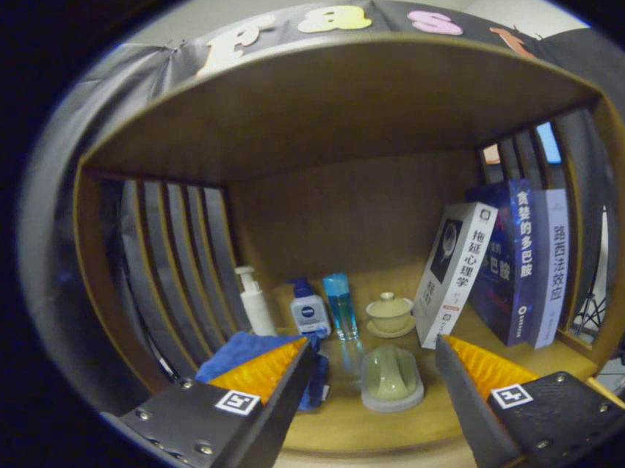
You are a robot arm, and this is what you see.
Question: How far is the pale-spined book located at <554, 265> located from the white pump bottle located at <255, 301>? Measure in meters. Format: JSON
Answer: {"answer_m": 0.446}

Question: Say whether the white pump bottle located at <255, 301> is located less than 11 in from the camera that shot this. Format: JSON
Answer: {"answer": false}

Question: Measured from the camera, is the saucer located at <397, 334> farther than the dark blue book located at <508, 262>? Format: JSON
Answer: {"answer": true}

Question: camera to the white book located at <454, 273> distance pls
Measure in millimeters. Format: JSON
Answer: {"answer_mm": 257}

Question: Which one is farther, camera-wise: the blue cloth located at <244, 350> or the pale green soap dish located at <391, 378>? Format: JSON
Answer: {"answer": "blue cloth"}

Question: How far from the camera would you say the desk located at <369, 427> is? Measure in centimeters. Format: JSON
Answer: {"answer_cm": 16.7}

